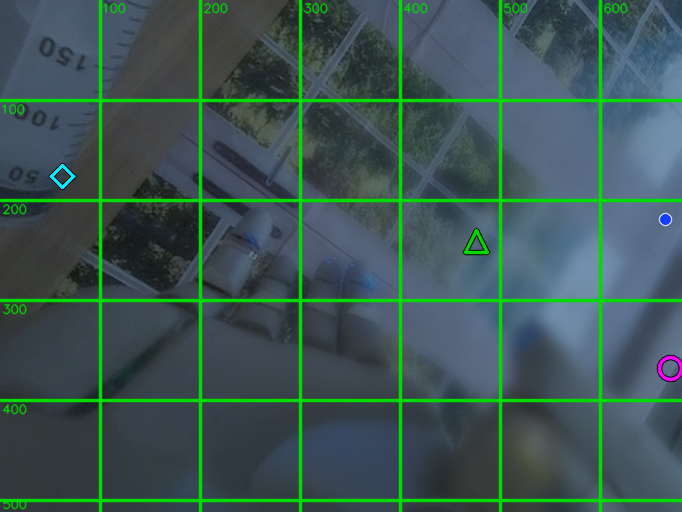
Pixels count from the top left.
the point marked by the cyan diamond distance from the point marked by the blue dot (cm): 86
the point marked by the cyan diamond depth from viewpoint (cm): 21
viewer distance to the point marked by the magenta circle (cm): 64
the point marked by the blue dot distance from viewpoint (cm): 65
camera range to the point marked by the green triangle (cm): 58
